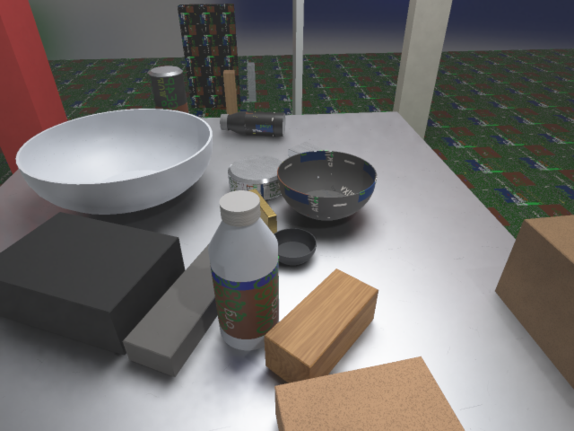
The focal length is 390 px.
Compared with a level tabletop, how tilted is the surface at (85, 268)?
~0 degrees
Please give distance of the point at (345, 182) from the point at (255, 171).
~129 millimetres
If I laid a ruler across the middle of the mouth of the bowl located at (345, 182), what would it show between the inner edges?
~125 millimetres
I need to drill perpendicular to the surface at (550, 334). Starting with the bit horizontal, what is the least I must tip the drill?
~0 degrees
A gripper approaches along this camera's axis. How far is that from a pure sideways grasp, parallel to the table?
~34 degrees
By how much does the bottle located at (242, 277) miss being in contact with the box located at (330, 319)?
~13 millimetres
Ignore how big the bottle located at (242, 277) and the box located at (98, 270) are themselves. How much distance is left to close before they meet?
~63 millimetres
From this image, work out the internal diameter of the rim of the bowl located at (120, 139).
~239 millimetres
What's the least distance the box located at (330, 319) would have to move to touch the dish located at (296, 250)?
~52 millimetres
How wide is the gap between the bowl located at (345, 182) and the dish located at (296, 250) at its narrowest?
~23 millimetres
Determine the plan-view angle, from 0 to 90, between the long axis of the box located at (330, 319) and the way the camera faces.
~40 degrees
